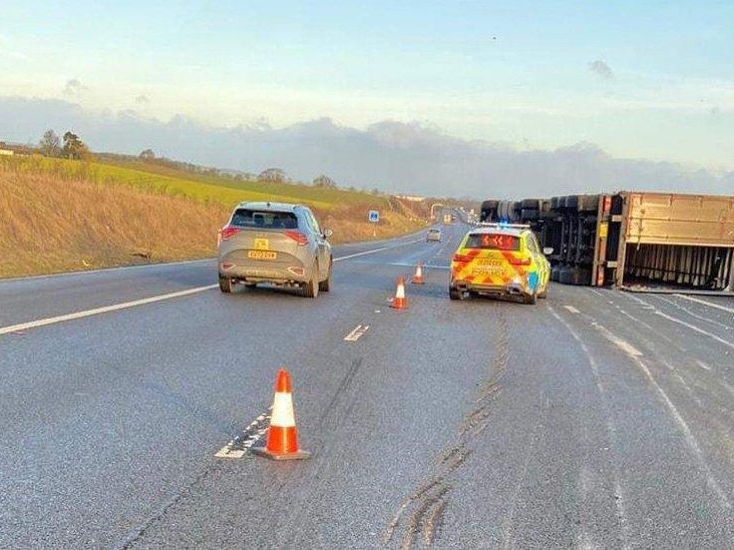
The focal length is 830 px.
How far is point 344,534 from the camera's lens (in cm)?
428

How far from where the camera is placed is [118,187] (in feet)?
116

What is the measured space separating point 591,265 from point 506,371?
1654 centimetres

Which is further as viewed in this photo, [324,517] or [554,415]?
[554,415]

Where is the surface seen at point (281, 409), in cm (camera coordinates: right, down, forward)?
(-57, 90, 558)

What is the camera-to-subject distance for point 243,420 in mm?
6483

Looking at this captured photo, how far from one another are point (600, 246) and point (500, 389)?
16859 millimetres

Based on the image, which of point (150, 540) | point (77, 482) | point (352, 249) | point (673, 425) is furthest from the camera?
point (352, 249)

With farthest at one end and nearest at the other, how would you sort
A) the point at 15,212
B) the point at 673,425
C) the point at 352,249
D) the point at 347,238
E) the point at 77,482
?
1. the point at 347,238
2. the point at 352,249
3. the point at 15,212
4. the point at 673,425
5. the point at 77,482

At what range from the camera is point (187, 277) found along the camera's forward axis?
20884 mm

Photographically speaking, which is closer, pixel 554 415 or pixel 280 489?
pixel 280 489

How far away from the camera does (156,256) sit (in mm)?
29814

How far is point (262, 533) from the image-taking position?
4.24m

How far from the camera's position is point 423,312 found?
15.3 m

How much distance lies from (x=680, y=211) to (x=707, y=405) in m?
15.9

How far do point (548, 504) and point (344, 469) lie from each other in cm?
132

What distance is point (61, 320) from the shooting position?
454 inches

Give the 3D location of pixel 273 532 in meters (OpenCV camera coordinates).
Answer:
(-0.48, 1.32, 4.26)

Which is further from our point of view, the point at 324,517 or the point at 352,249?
the point at 352,249

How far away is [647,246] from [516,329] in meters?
16.9

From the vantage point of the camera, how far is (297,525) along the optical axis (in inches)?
172

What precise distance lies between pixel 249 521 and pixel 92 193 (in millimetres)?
29364

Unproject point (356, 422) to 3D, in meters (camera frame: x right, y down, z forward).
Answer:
(-0.08, 1.17, 6.62)
